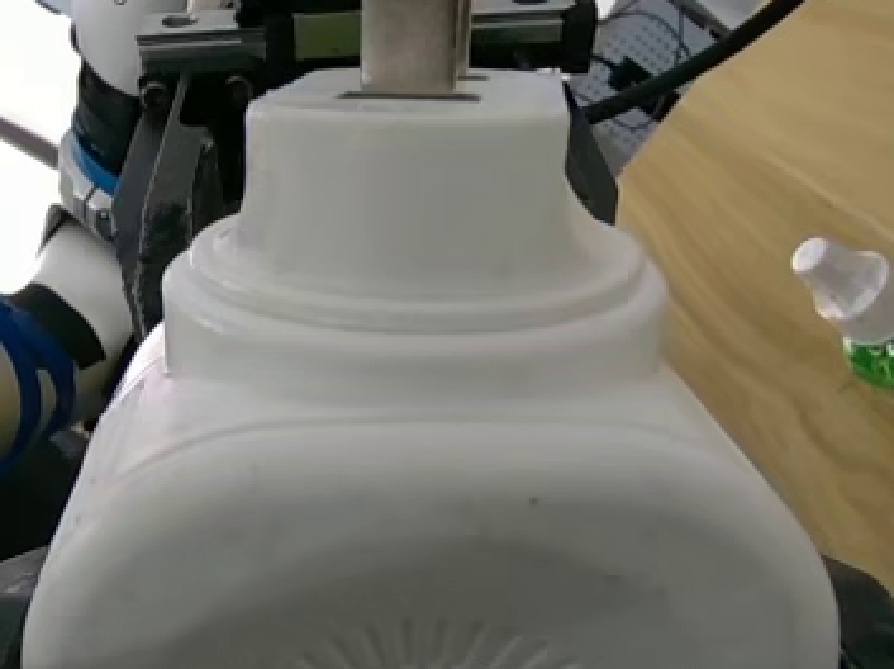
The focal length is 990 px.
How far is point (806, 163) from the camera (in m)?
0.475
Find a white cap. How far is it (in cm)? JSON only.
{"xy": [869, 295], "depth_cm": 33.5}
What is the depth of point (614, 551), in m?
0.062
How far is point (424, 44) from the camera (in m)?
0.070
